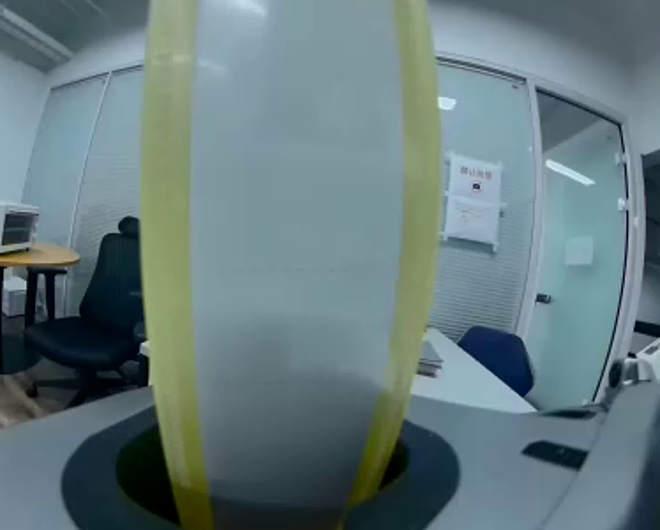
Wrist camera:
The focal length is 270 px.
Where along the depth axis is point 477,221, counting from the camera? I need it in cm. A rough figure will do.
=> Depth: 148 cm.
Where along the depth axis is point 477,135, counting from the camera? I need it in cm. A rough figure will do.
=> Depth: 148 cm.
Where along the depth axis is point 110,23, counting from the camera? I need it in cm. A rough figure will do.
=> Depth: 143 cm.
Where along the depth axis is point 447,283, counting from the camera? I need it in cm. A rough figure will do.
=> Depth: 150 cm.
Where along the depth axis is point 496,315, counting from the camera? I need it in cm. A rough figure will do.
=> Depth: 149 cm.
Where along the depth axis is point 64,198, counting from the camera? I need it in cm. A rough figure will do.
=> Depth: 152 cm.
